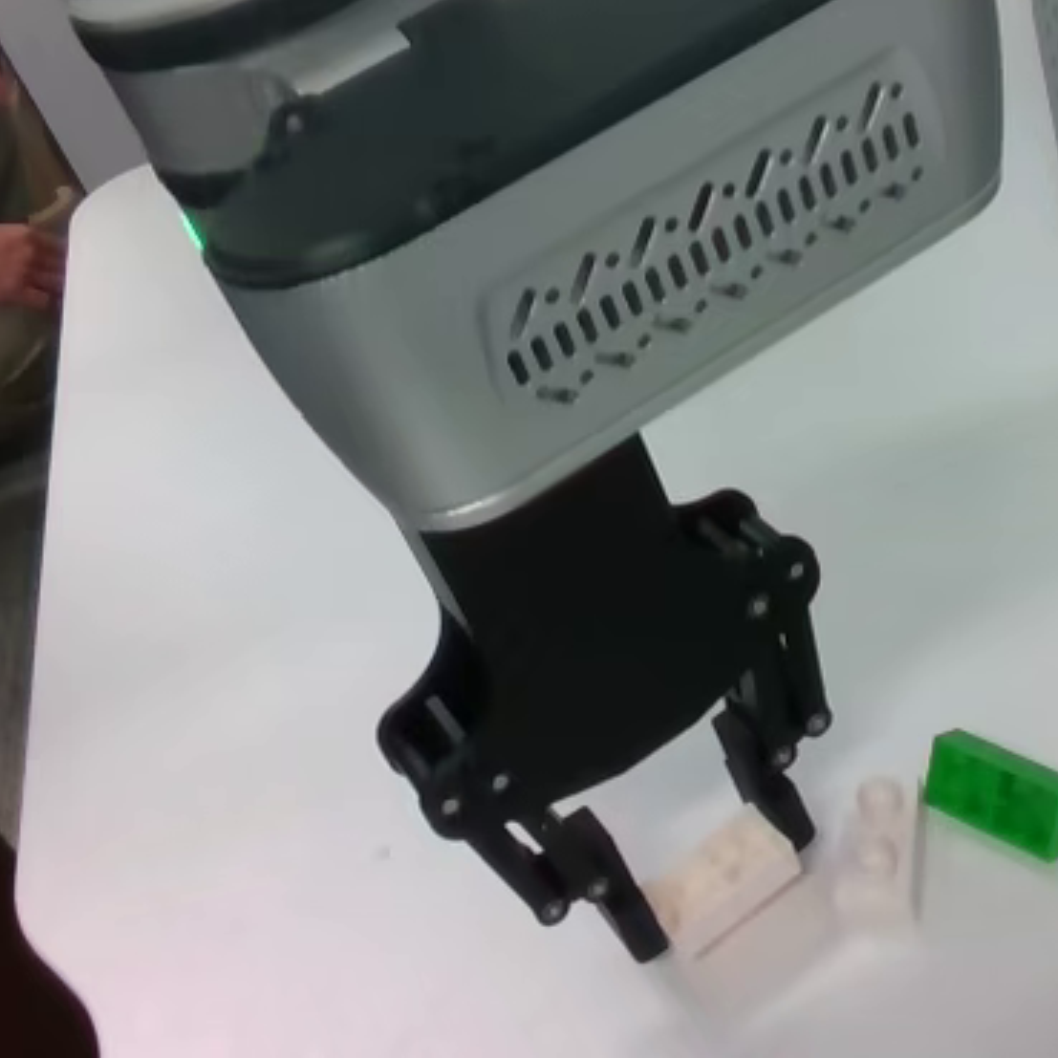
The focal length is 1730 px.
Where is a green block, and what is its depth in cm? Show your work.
Pixel: (982, 784)
Opposite edges: (986, 832), (1018, 758)
Span in the image = √((1018 - 986)² + (832 - 758)²) = 81 px
Real span ≈ 1.7 cm
Depth = focal length · real span / span in the image = 1730 · 1.7 / 81 = 36.3 cm
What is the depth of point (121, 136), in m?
0.876
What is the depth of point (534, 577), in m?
0.277
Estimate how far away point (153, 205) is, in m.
0.691
